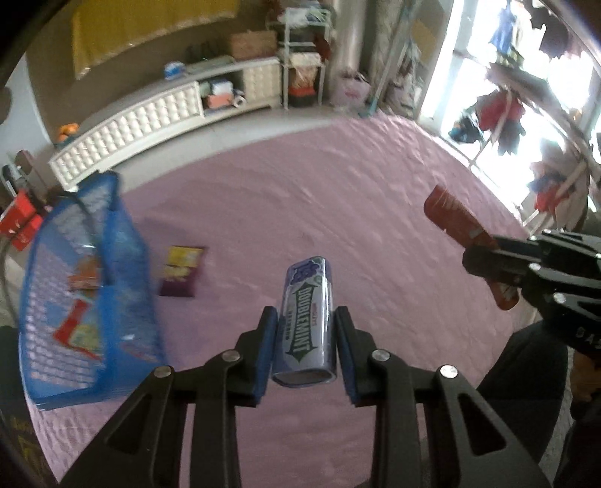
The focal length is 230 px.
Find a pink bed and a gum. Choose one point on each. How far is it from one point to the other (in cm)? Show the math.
Pink bed: at (338, 210), depth ~ 32.4 cm
Gum: at (306, 323), depth ~ 10.1 cm
Offset across the image ~ 10.2 cm
Depth offset = 32.4 - 10.1 = 22.3 cm
Straight-line distance = sqrt(offset across the image**2 + depth offset**2) = sqrt(10.2**2 + 22.3**2) = 24.5 cm
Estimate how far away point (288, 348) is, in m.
0.09
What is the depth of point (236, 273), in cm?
26.4
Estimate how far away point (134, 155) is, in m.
1.10
